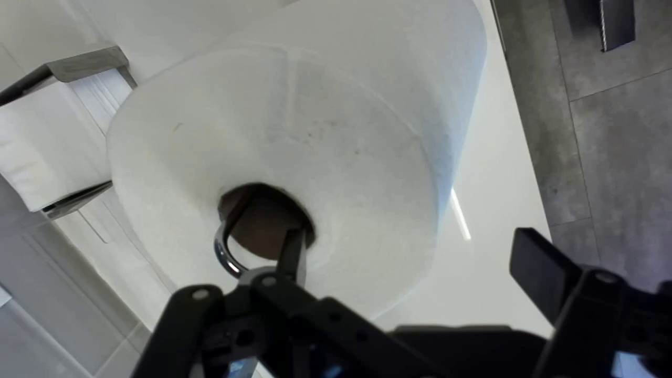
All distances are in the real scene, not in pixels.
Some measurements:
Operator: Please compute the straight-line distance between pixel column 221, row 194 and pixel column 454, row 185. Reply in plain English.
Robot: Somewhere around 38 cm.
Operator: Camera distance of pixel column 454, row 185? Reply in plain English.
Robot: Maybe 49 cm.
Operator: Please compare pixel column 45, row 49 and pixel column 493, row 329 and say which is nearer to the camera. Reply in plain English.
Robot: Pixel column 493, row 329 sits closer.
Operator: What depth does the camera see pixel column 107, row 216 at? Reply in plain English.
Robot: Roughly 47 cm.
Operator: Tell me the distance between pixel column 493, row 329 and pixel column 45, row 49. Reply in plain English.
Robot: 64 cm or so.
